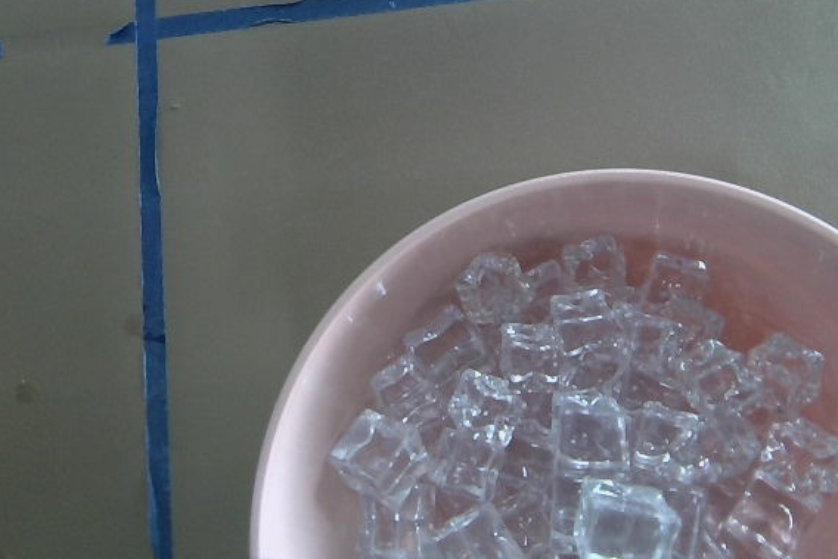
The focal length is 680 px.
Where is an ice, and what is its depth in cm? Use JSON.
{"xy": [379, 456], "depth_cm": 23.6}
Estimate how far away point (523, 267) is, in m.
0.242
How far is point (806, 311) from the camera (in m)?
0.215
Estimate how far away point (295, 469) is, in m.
0.208
